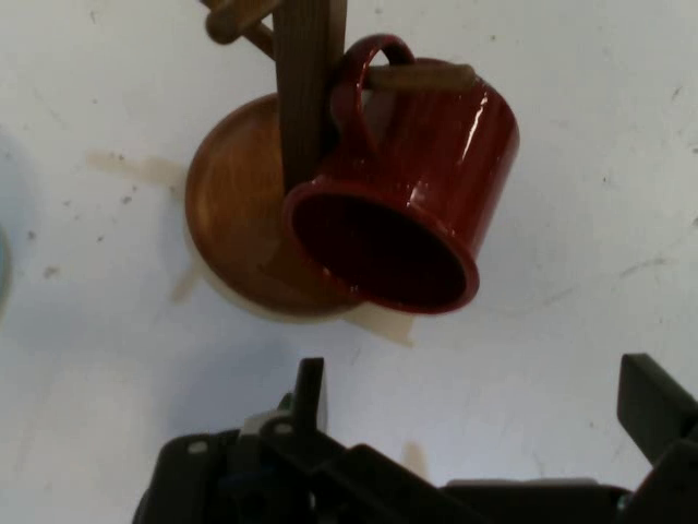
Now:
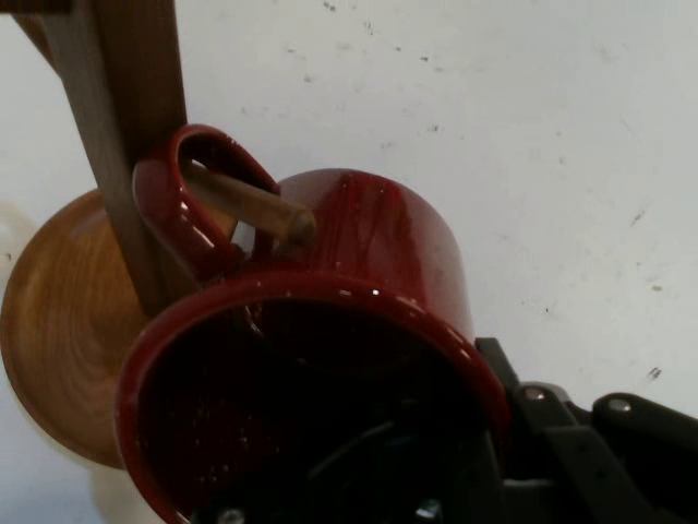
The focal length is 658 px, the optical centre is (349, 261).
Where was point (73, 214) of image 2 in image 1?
[213, 146]
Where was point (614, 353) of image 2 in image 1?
[662, 208]
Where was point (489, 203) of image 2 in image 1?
[546, 96]
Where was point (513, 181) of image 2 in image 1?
[565, 74]
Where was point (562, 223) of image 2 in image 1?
[611, 105]
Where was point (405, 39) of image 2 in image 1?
out of view
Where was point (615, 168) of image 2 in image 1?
[654, 51]
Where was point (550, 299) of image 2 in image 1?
[605, 171]
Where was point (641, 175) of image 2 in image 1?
[678, 54]
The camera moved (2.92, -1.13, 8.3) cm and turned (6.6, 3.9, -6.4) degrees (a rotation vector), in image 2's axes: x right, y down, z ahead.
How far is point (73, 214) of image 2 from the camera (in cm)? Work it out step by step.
Same point in image 1: (213, 146)
Lens distortion: small
Without the rotation = (213, 146) rotated by (-6.6, -3.9, 6.4) degrees = (178, 205)
Shift in x = 178 - 73 = 105 px
Pixels from centre = 178 - 349 = -171 px
Depth = (focal length * move right - pixels from centre * move ahead) / shift = (658 * 2.92 - (-171) * 8.3) / 105 = (1921.36 - (-1419.3)) / 105 = 3340.66 / 105 = 31.8 cm
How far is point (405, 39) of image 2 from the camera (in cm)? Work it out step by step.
Same point in image 1: out of view, so can't triangulate
Depth: about 42.0 cm
